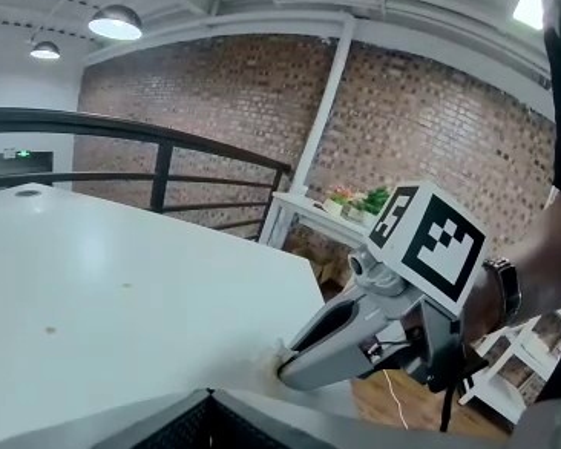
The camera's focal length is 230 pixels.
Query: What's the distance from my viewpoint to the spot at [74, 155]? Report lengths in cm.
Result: 425.2 cm
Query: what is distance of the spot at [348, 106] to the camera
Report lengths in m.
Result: 2.225 m
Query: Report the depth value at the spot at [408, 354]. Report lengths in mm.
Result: 179 mm
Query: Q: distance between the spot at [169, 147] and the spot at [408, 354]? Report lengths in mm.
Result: 1166 mm
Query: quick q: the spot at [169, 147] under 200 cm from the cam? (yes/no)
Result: Yes
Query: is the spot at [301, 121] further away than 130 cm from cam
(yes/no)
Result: Yes
